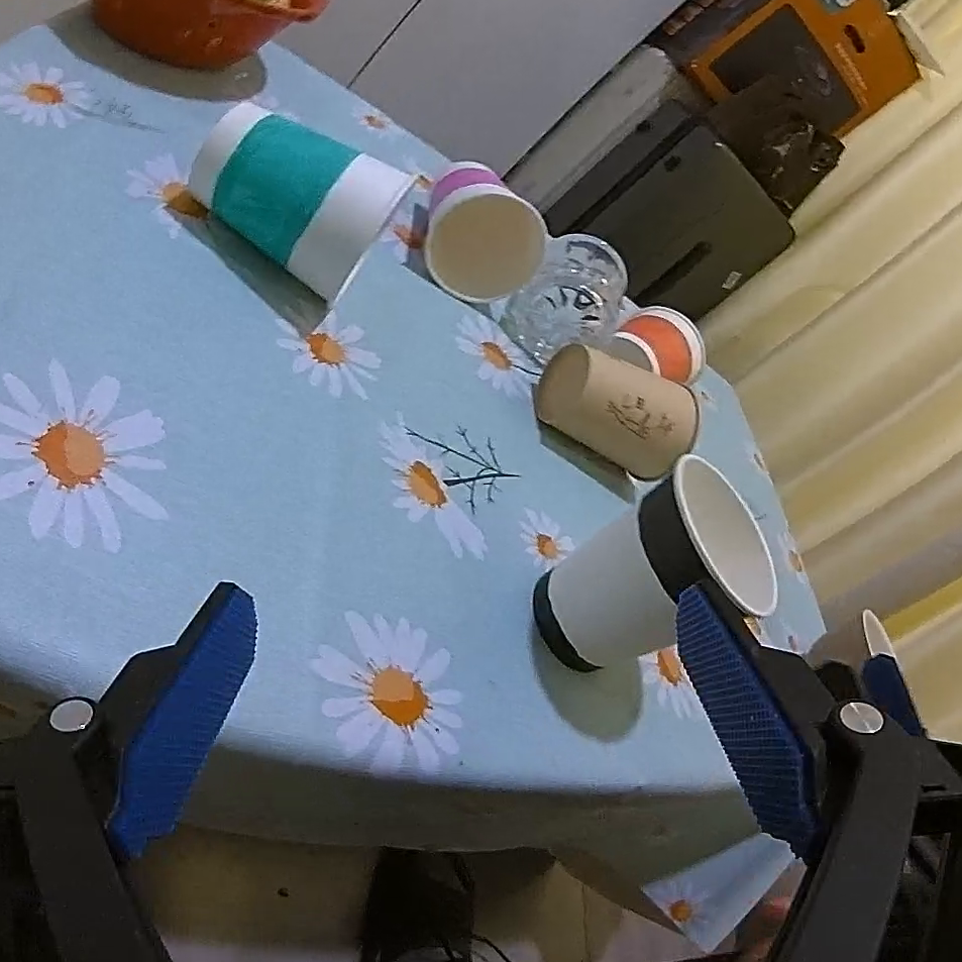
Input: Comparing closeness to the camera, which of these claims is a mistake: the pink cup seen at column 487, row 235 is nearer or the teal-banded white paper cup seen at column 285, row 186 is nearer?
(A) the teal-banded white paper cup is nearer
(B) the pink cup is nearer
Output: (B)
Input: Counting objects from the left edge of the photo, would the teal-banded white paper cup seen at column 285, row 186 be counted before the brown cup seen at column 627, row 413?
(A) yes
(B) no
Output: (A)
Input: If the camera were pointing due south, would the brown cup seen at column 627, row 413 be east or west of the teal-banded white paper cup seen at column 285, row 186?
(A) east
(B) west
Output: (B)
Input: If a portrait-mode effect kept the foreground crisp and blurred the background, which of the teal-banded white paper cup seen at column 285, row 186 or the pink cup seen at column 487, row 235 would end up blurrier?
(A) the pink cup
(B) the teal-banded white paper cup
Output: (A)
